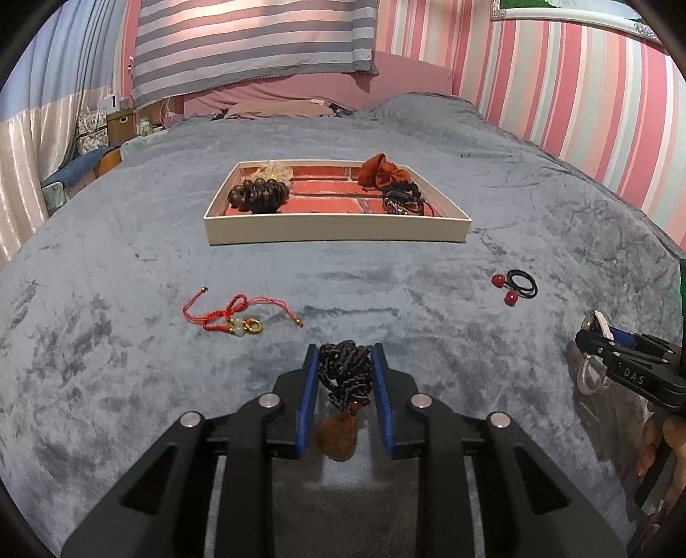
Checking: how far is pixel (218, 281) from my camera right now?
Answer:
0.23 m.
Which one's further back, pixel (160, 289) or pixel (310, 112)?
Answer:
Pixel (310, 112).
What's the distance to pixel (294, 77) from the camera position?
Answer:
1.37 m.
